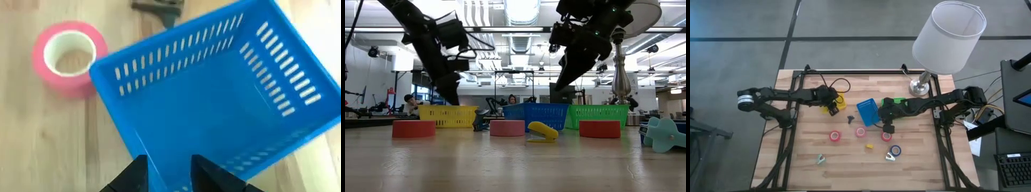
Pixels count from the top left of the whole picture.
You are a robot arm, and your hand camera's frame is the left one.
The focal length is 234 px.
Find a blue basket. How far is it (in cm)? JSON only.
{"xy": [225, 100], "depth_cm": 21.7}
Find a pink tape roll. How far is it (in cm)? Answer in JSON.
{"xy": [68, 55], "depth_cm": 21.7}
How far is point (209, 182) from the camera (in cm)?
8.8
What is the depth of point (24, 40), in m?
0.219
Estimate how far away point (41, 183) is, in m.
0.188
